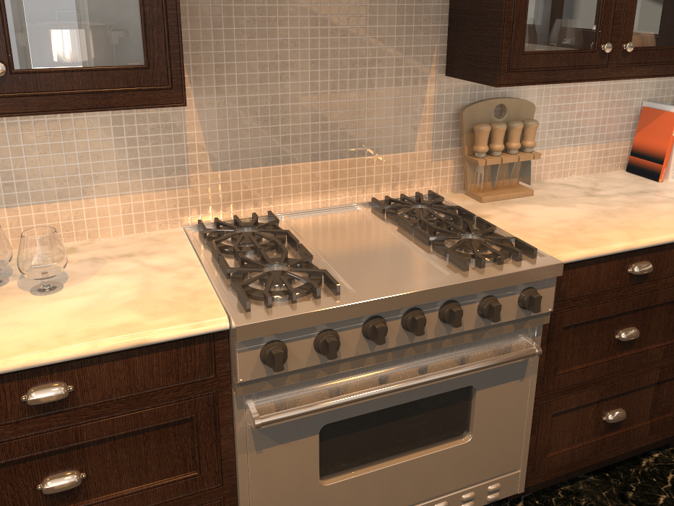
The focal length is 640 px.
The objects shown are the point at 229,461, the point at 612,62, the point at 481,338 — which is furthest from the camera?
the point at 612,62

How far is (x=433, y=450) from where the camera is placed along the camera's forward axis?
1.88m

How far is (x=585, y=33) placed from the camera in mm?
1957

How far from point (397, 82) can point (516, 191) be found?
590 millimetres

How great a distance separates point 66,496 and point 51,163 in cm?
86

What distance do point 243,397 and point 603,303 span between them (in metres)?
1.14

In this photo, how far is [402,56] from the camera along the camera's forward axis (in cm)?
206

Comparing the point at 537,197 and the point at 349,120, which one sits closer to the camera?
the point at 349,120

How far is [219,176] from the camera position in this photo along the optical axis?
198cm

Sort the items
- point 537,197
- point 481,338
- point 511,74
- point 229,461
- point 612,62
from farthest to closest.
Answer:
point 537,197, point 612,62, point 511,74, point 481,338, point 229,461

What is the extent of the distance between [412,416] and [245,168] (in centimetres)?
89

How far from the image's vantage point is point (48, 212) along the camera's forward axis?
1.83m

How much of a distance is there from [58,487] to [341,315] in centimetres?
72

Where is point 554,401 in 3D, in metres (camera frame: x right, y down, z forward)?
(0.68, 0.46, 2.03)

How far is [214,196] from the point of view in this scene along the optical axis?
6.54 feet

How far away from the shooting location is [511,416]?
195 cm

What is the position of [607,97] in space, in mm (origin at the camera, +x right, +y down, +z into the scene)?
(1073, -612, 2462)

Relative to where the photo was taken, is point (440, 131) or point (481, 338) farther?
point (440, 131)

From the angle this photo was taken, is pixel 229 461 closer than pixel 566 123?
Yes

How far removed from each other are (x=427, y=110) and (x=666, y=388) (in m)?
1.27

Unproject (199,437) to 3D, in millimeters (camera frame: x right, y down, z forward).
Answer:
(-328, 436, 1574)

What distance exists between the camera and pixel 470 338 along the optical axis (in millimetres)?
1739

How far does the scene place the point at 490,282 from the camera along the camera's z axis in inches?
65.2
